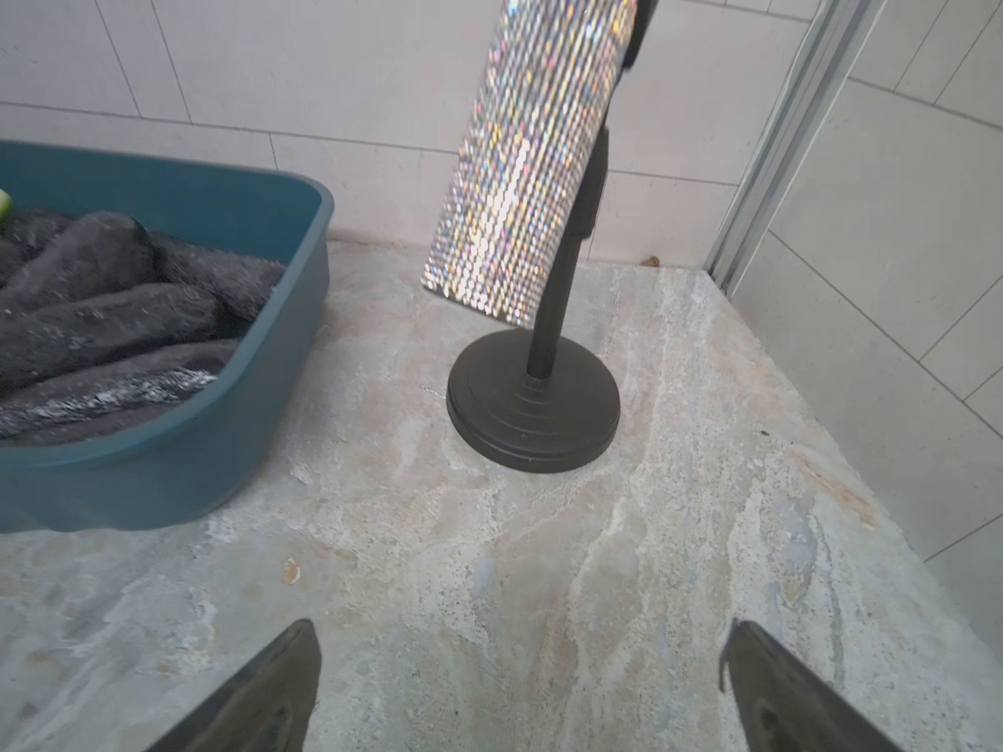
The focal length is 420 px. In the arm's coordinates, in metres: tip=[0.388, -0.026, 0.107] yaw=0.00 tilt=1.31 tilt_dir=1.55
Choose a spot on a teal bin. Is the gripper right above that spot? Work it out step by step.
Teal bin: pixel (140, 479)
Spot straight below the gripper: (493, 747)
Error right in the picture ≈ -0.137 m
Error up in the picture ≈ 0.057 m
Picture right, in the arm's axes = (cos(yaw), sin(yaw)) = (cos(0.00), sin(0.00)) = (1.000, 0.000)
Picture up, in the arm's axes = (-sin(yaw), cos(yaw)) = (0.000, 1.000)
Move = error right × picture right + error up × picture up = -0.137 × (1.000, 0.000) + 0.057 × (0.000, 1.000) = (-0.137, 0.057) m
Target = tip + move = (0.388, -0.026) + (-0.137, 0.057) = (0.251, 0.031) m
Distance to move = √((-0.137)² + 0.057²) = 0.148 m
Lined up (within 0.02 m)? 0.148 ≥ 0.02, so no
